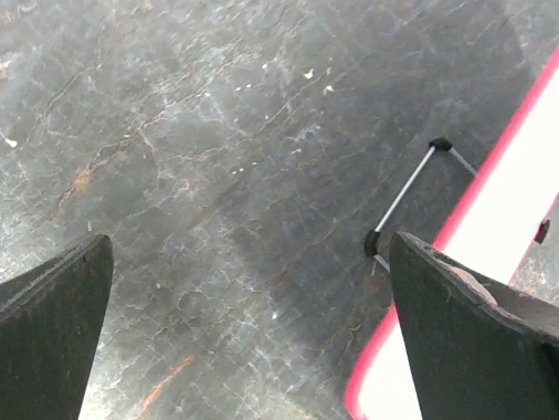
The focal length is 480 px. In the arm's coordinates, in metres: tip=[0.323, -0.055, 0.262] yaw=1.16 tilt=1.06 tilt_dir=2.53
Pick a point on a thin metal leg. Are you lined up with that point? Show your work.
Thin metal leg: at (431, 151)
Going straight down, the gripper lands at: (144, 249)
Offset right in the image ~ 0.296 m
Offset up in the image ~ 0.102 m
Image right, in the arm's axes = (cos(yaw), sin(yaw)) = (cos(1.16), sin(1.16)) = (0.399, 0.917)
Image up, in the arm's axes = (-sin(yaw), cos(yaw)) = (-0.917, 0.399)
Move = offset right * image right + offset up * image up = 0.296 * (0.399, 0.917) + 0.102 * (-0.917, 0.399) = (0.025, 0.312) m
Goal = tip + move = (0.323, -0.055) + (0.025, 0.312) = (0.348, 0.257) m
Distance to move = sqrt(0.025**2 + 0.312**2) = 0.313 m
Lined up (within 0.02 m)? 0.313 >= 0.02, so no
